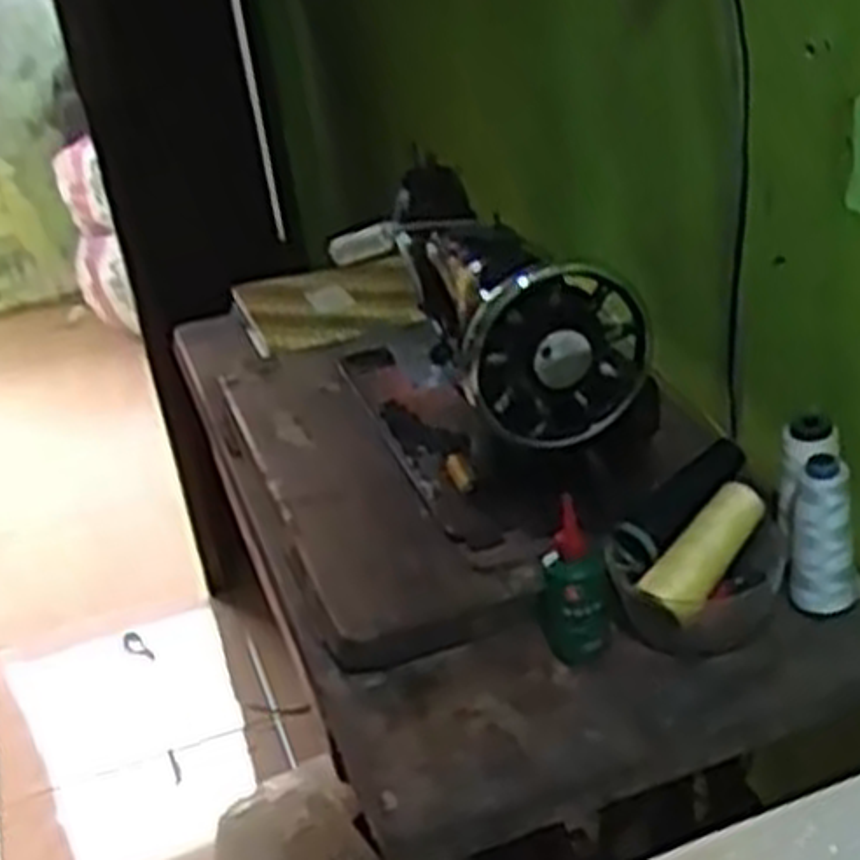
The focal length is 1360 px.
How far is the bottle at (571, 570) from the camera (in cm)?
92.6
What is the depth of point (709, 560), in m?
0.905
